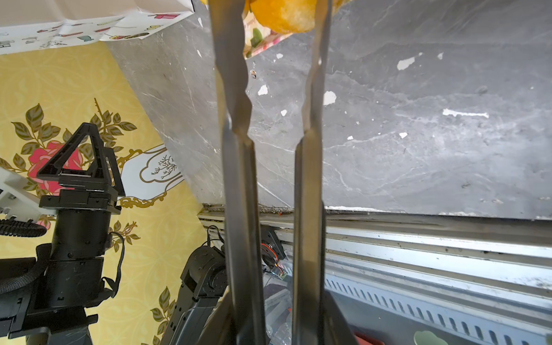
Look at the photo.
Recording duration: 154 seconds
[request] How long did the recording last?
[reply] 154 seconds
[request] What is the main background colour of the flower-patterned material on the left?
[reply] Yellow
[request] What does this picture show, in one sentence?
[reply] A wrist camera looks past two long metal gripper jaws at a grey marbled surface, with a black robot arm in front of yellow floral material on the left.
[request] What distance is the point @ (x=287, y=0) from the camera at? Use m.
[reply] 0.148 meters
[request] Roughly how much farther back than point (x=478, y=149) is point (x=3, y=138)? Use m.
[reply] 0.343 meters
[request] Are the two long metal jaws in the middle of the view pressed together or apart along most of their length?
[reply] Apart
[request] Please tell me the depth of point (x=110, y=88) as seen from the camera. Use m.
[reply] 0.665 meters
